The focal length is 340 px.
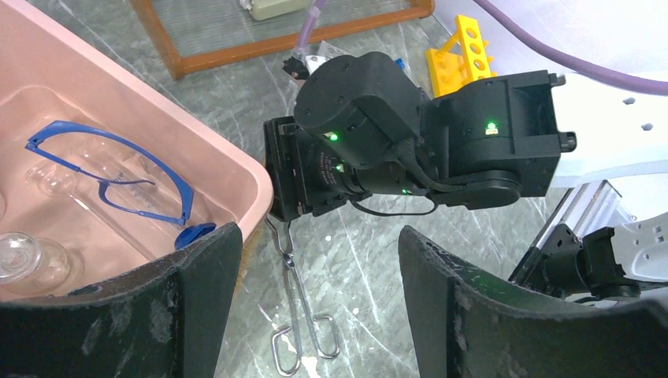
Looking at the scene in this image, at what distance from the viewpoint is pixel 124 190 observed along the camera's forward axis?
0.365 metres

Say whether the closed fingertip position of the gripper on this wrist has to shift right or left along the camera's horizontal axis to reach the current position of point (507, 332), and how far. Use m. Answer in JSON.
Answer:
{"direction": "right", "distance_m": 0.035}

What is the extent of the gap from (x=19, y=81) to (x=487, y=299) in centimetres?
44.1

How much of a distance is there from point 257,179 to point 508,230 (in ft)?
1.463

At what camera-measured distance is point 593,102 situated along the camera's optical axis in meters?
0.202

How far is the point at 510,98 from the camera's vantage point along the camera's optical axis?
8.43 inches

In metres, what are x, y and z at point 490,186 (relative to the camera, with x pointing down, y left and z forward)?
(-0.003, -0.099, 0.214)

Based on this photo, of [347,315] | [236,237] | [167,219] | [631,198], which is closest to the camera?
[236,237]

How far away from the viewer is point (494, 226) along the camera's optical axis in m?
0.538

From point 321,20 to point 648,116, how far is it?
0.488 m

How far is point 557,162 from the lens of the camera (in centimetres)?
20.2

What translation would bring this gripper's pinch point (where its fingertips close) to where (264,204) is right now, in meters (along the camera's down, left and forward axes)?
(-0.007, 0.047, 0.114)

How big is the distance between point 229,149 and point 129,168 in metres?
0.171

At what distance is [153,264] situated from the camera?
3.85 inches

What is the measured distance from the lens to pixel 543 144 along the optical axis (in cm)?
20.0

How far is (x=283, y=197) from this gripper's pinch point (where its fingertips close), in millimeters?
184

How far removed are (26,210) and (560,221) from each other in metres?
0.750

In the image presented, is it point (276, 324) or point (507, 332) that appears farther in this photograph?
point (276, 324)

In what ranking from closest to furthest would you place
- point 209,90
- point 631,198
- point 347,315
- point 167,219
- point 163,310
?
point 163,310
point 167,219
point 347,315
point 209,90
point 631,198

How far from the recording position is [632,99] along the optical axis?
197mm

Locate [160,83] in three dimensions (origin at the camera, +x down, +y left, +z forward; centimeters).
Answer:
(-13.8, 22.1, 43.1)

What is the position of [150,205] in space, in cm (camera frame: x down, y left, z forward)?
(1.6, 19.8, 36.8)

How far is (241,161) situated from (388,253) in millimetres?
261

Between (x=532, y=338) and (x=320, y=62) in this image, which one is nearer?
(x=532, y=338)

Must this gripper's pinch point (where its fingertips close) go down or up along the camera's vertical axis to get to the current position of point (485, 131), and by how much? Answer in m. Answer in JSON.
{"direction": "up", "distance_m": 0.055}

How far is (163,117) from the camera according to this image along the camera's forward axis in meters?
0.275
